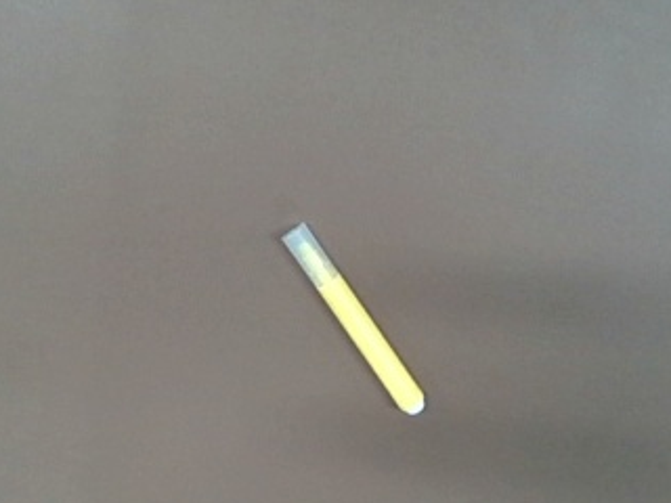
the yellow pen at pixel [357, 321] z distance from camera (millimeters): 476
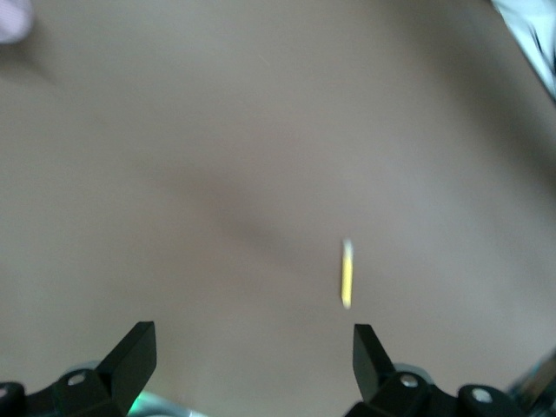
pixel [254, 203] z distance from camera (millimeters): 565
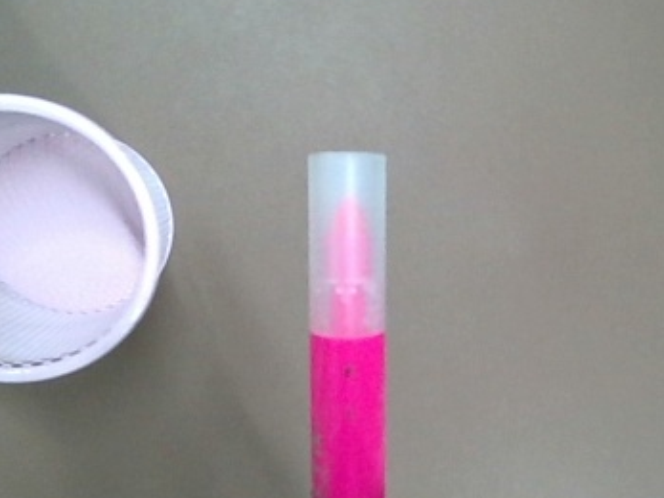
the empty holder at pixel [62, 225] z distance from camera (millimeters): 331
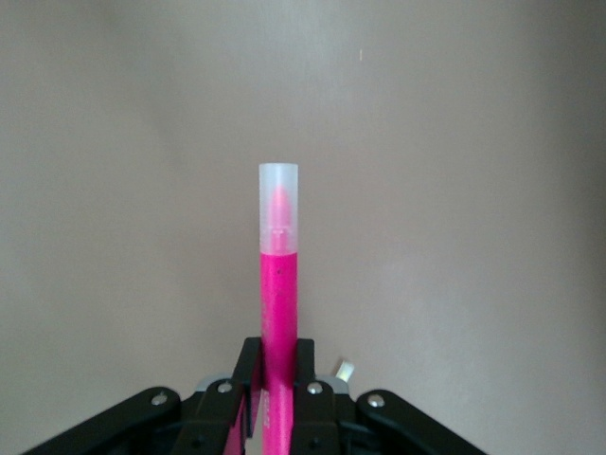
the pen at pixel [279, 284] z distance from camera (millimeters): 146
